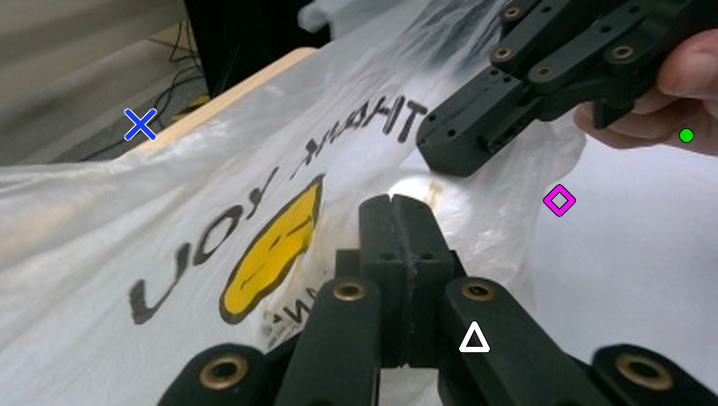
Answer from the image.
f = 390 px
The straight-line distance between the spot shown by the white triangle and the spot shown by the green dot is 202 millimeters.
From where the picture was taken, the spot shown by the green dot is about 193 millimeters away.
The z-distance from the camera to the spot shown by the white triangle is 61 millimeters.
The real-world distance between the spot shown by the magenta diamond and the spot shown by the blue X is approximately 1563 millimeters.
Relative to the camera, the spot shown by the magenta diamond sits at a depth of 376 millimeters.
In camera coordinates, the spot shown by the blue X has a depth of 1505 millimeters.
